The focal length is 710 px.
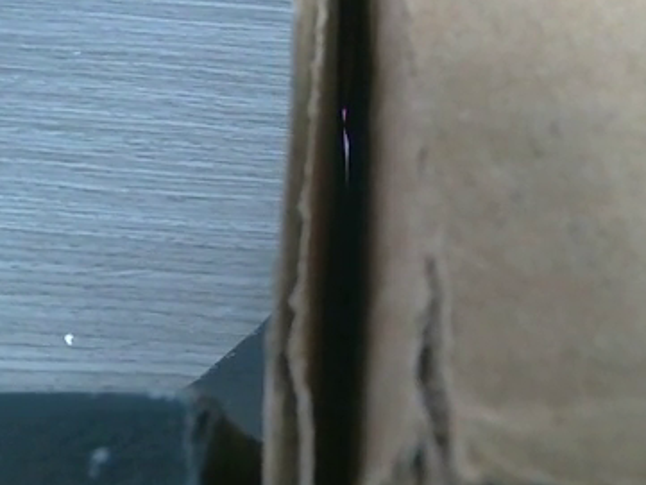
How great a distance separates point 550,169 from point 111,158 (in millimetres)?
213

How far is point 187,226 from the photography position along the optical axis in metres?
0.231

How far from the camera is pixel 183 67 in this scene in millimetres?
256

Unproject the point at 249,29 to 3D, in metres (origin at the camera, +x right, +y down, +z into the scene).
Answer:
(-0.028, -0.081, 0.264)

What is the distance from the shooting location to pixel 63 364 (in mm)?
212

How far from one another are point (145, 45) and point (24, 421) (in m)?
0.245

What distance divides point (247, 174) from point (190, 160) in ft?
0.066

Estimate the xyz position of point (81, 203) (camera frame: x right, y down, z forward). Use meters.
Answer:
(-0.078, -0.013, 0.233)

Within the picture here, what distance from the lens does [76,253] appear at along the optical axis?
0.226m

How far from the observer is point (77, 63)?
0.255m

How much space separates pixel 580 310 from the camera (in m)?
0.043

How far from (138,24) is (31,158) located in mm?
65

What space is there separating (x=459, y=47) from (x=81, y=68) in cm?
23.1

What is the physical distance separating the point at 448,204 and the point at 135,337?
184 millimetres

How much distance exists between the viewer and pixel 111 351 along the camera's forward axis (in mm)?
214

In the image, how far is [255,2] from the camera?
0.884 ft

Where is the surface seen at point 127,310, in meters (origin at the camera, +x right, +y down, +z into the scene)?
(-0.059, 0.020, 0.219)

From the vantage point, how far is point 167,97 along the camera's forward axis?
25.1cm
